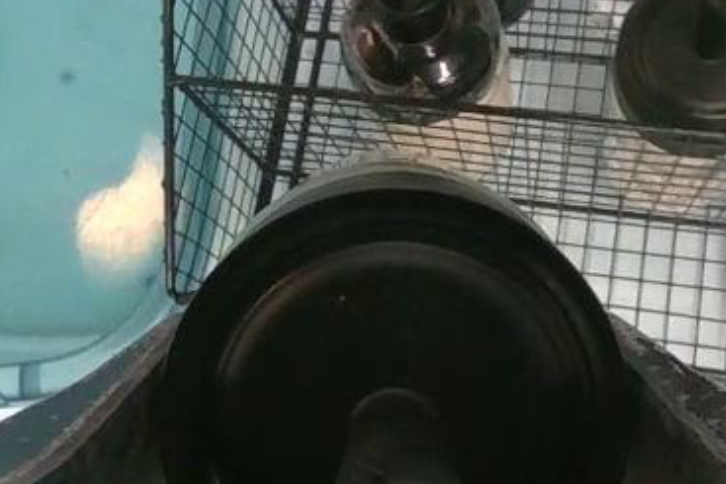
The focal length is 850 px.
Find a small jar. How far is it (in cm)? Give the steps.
Location: (425, 44)
Edges: (349, 66), (508, 59)
Size in the image = sqrt((508 - 349)^2 + (66 - 59)^2) = 159 px
True size ≈ 5.8 cm
Depth = focal length * true size / size in the image = 850 * 5.8 / 159 = 31.0 cm
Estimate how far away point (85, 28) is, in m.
0.50
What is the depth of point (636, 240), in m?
0.42
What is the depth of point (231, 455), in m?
0.11
